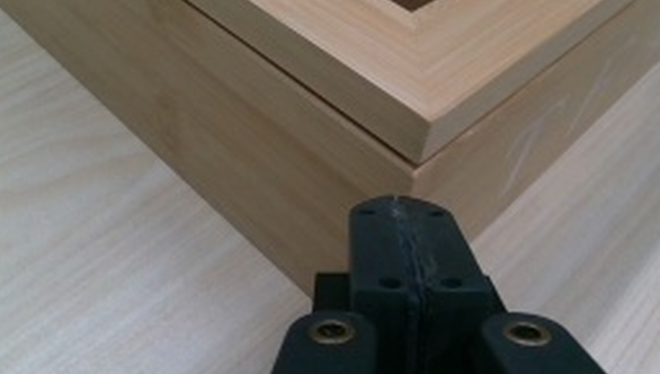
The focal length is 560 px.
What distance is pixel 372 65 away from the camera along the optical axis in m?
0.11

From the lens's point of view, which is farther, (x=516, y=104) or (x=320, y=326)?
(x=516, y=104)

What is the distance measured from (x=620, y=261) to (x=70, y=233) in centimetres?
18.2

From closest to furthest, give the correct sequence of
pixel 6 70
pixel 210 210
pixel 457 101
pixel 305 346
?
1. pixel 305 346
2. pixel 457 101
3. pixel 210 210
4. pixel 6 70

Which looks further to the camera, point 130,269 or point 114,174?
point 114,174

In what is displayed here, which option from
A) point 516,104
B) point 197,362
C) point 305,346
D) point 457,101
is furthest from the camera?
point 197,362

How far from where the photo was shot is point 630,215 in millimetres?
201

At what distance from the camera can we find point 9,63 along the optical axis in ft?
0.75

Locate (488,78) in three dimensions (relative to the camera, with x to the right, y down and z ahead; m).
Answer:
(0.031, -0.021, 0.108)

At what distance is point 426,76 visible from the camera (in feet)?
0.35

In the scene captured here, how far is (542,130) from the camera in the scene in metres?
0.17

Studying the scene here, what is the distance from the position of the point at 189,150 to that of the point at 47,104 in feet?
0.24

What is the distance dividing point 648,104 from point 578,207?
8.1 cm

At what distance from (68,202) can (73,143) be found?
0.03m

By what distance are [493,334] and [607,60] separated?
13.9 centimetres

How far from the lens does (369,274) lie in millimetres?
80

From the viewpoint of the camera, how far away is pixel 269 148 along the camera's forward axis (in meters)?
0.14

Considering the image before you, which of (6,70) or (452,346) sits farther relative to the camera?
(6,70)

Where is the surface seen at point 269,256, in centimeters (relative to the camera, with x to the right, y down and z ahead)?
(-1.9, 2.2, 17.7)

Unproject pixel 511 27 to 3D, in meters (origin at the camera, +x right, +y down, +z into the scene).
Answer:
(0.039, -0.034, 0.121)

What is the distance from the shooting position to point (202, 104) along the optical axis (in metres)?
0.16

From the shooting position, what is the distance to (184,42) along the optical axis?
0.477 ft
